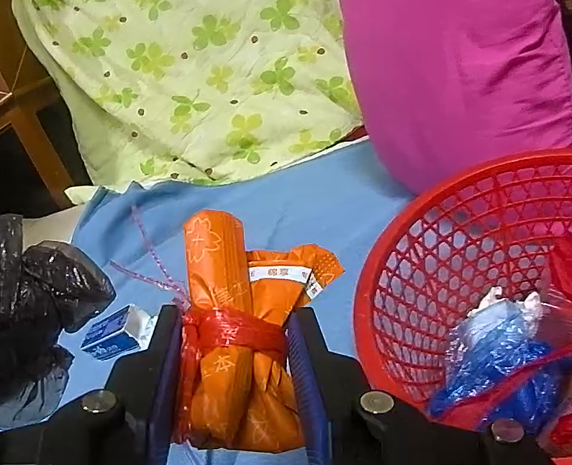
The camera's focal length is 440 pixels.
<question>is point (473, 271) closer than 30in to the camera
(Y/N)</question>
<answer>Y</answer>
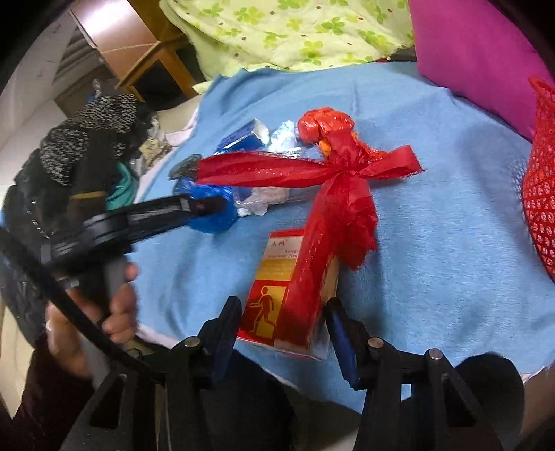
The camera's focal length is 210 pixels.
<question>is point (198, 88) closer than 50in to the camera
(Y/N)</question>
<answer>Y</answer>
